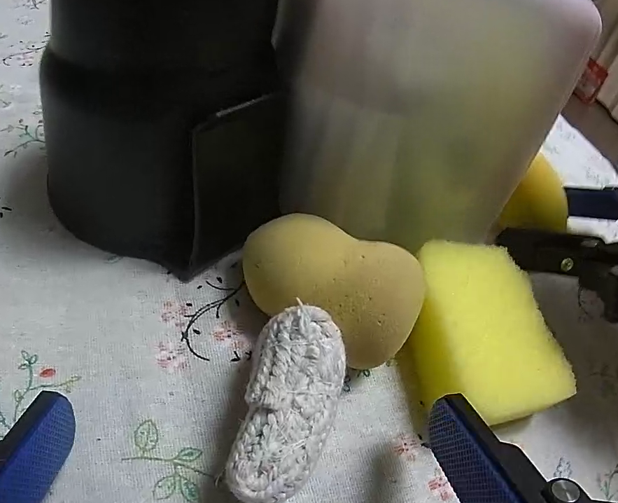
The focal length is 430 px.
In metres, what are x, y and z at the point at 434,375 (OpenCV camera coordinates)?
(0.040, 0.038, 0.128)

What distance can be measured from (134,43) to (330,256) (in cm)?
7.8

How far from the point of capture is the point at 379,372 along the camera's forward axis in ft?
0.464

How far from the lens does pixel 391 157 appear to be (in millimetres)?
134

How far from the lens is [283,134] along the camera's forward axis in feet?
0.449

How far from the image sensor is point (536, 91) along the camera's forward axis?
0.123 m

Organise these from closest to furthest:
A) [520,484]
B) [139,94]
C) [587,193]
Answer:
[520,484]
[139,94]
[587,193]

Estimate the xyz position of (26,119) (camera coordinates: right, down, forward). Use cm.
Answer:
(-13.2, -6.6, 16.8)

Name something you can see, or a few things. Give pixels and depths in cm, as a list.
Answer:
- tan peanut-shaped sponge (334, 288): 11.8 cm
- frosted plastic box (421, 85): 11.6 cm
- yellow block sponge (484, 338): 13.1 cm
- black round container (158, 93): 10.2 cm

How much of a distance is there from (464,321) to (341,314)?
0.044 metres

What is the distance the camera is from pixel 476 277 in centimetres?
14.7

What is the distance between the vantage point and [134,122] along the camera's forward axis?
105 millimetres

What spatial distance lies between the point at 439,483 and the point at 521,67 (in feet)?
0.439

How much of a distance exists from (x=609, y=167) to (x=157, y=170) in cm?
40.5

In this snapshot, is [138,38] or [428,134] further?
[428,134]

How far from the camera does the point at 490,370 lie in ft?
0.405

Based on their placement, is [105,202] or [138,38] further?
[105,202]

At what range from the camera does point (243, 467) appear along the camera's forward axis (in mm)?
88
